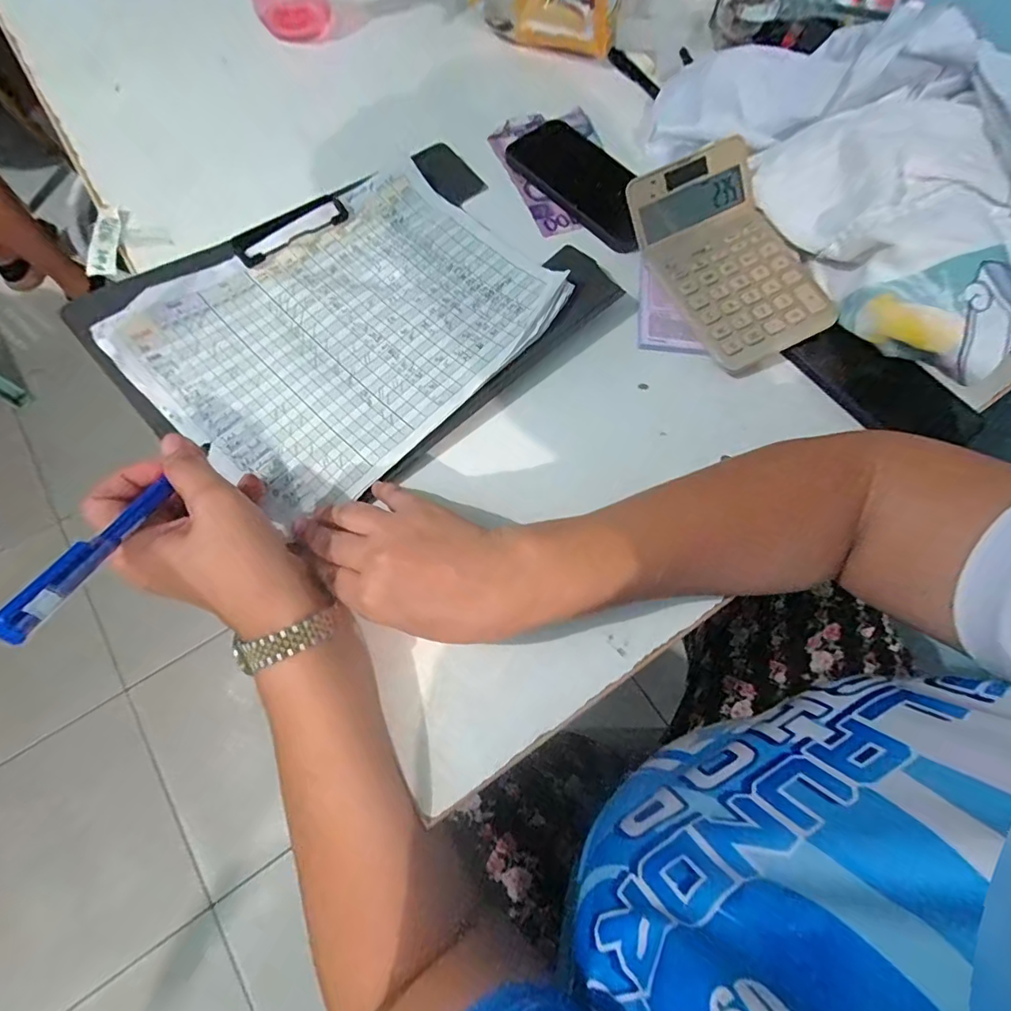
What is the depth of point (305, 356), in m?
0.360
